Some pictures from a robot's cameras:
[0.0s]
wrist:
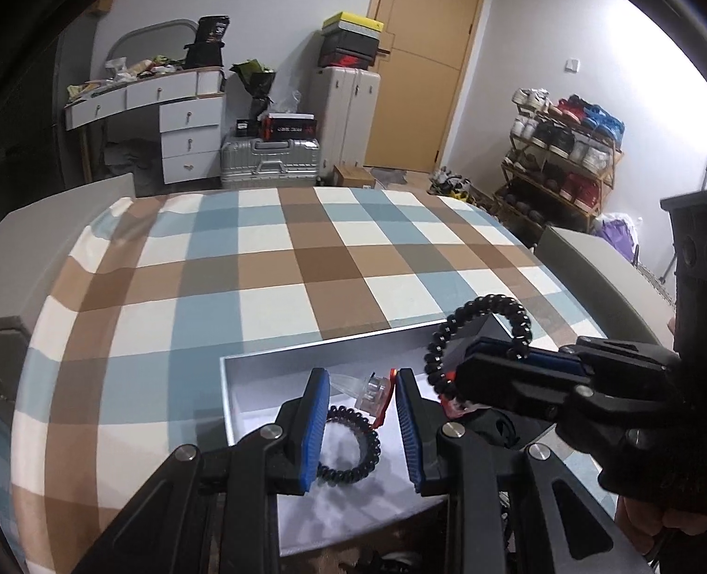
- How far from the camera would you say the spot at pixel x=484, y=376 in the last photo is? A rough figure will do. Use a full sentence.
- The range from the camera to the spot at pixel x=484, y=376 in the last photo is 9 centimetres.
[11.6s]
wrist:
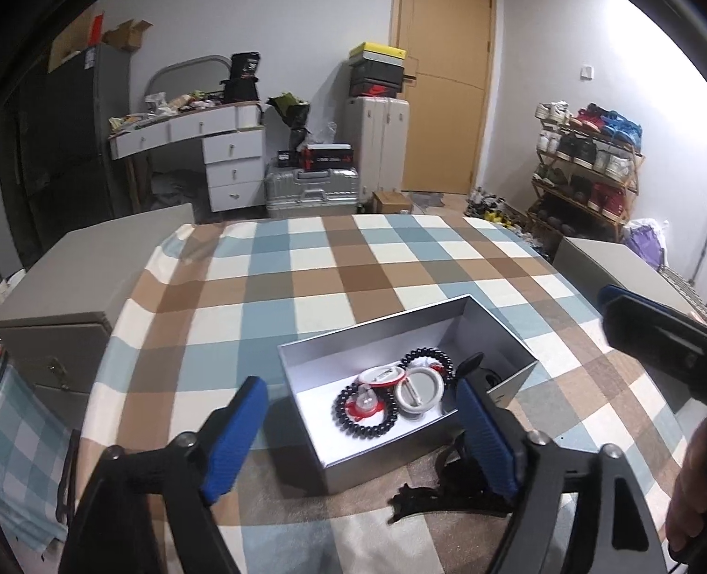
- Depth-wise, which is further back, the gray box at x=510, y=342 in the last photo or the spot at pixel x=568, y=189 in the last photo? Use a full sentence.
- Depth comparison of the gray box at x=510, y=342 in the last photo and the spot at pixel x=568, y=189 in the last photo: the farther is the spot at pixel x=568, y=189 in the last photo.
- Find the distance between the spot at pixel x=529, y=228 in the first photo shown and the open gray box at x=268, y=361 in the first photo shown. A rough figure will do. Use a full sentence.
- The spot at pixel x=529, y=228 in the first photo shown and the open gray box at x=268, y=361 in the first photo shown sit about 166 centimetres from each other.
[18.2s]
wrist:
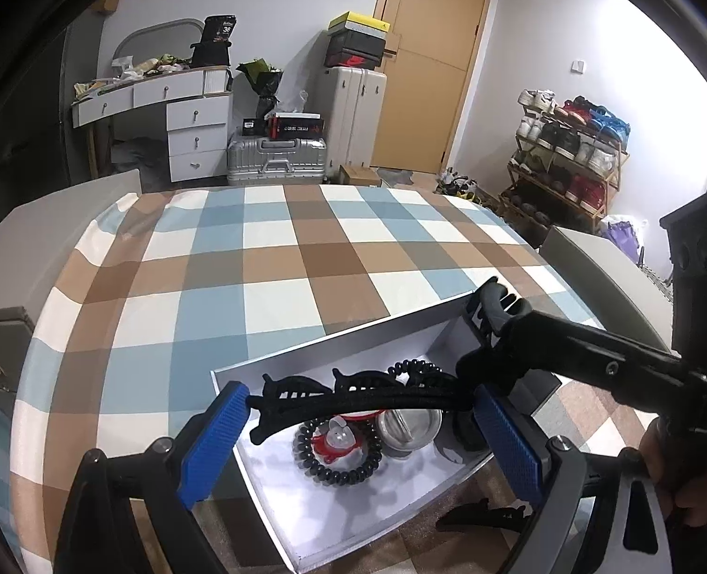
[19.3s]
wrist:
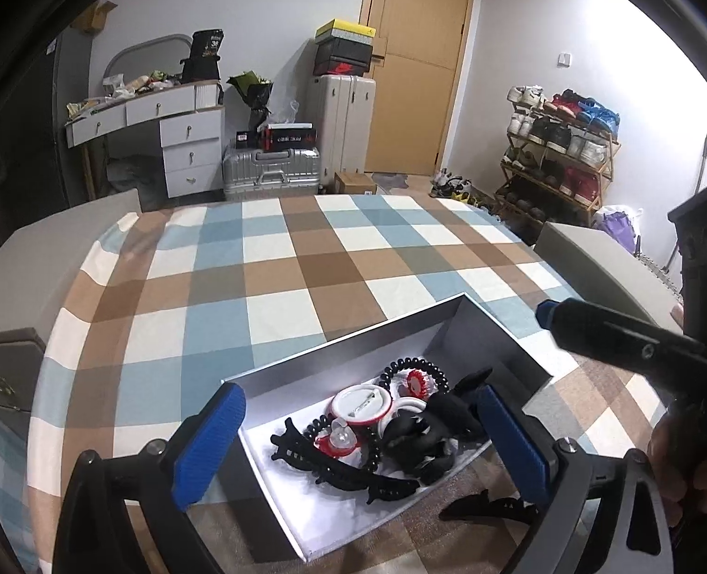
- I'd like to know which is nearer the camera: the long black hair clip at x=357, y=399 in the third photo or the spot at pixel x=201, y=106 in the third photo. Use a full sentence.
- In the comparison between the long black hair clip at x=357, y=399 in the third photo and the spot at pixel x=201, y=106 in the third photo, the closer to the camera is the long black hair clip at x=357, y=399 in the third photo.
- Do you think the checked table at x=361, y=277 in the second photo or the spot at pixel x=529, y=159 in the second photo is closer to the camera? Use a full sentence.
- The nearer to the camera, of the checked table at x=361, y=277 in the second photo and the spot at pixel x=529, y=159 in the second photo, is the checked table at x=361, y=277 in the second photo.
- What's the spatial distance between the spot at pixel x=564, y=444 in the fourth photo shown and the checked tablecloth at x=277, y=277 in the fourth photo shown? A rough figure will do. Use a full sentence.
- As the crow flies, the spot at pixel x=564, y=444 in the fourth photo shown to the checked tablecloth at x=277, y=277 in the fourth photo shown is 29 centimetres.
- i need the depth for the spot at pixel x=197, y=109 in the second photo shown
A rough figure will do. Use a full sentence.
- The range from the camera to the spot at pixel x=197, y=109 in the second photo shown is 119 centimetres.
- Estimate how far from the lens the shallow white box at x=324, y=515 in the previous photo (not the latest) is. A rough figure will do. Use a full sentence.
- Relative to the camera, the shallow white box at x=324, y=515 in the previous photo (not the latest) sits at a depth of 12 centimetres.
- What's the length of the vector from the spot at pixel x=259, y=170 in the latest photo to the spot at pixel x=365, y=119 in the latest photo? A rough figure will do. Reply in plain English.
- Straight-line distance, the spot at pixel x=259, y=170 in the latest photo to the spot at pixel x=365, y=119 in the latest photo: 67 centimetres.
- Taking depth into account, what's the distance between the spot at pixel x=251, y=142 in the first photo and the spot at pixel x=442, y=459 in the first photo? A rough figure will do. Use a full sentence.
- distance from the spot at pixel x=251, y=142 in the first photo to the spot at pixel x=442, y=459 in the first photo is roughly 138 centimetres
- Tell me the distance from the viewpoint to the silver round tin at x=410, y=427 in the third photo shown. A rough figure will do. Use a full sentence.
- Measured from the camera, the silver round tin at x=410, y=427 in the third photo shown is 16 centimetres away.
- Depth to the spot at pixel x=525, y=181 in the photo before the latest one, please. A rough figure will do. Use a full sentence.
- From the lens, the spot at pixel x=525, y=181 in the photo before the latest one is about 149 centimetres away.
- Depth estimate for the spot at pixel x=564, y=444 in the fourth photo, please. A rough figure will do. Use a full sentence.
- The distance between the lens and the spot at pixel x=564, y=444 in the fourth photo is 6 centimetres.
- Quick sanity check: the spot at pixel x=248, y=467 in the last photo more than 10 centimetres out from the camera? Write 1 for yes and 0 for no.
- 1
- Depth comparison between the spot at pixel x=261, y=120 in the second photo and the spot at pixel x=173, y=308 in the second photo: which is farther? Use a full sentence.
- Looking at the spot at pixel x=261, y=120 in the second photo and the spot at pixel x=173, y=308 in the second photo, the one further back is the spot at pixel x=261, y=120 in the second photo.
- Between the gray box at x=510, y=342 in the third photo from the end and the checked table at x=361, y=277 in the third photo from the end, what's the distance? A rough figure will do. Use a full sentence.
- The checked table at x=361, y=277 in the third photo from the end lies at a distance from the gray box at x=510, y=342 in the third photo from the end of about 22 centimetres.
